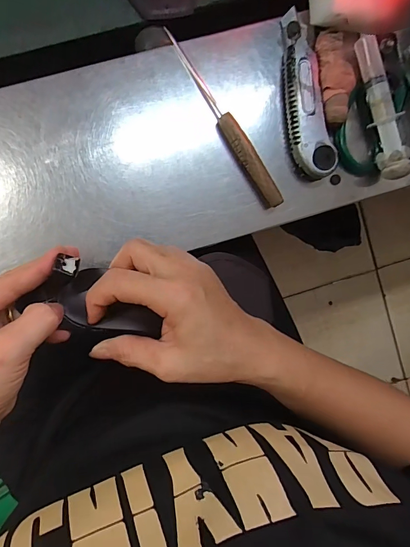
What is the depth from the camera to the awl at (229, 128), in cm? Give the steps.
Edge pixels: (167, 28), (277, 206)
True size parallel to the image plane ≈ 20.4 cm
Apparent size = sqrt((277 - 167)^2 + (206 - 28)^2) = 209 px
Focal length ≈ 360 px
Depth = focal length * true size / apparent size = 360 * 20.4 / 209 = 35.1 cm
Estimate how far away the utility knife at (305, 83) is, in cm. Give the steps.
Edge pixels: (283, 16), (319, 180)
True size parallel to the image plane ≈ 16.3 cm
Apparent size = sqrt((319 - 283)^2 + (180 - 16)^2) = 168 px
Depth = focal length * true size / apparent size = 360 * 16.3 / 168 = 34.9 cm
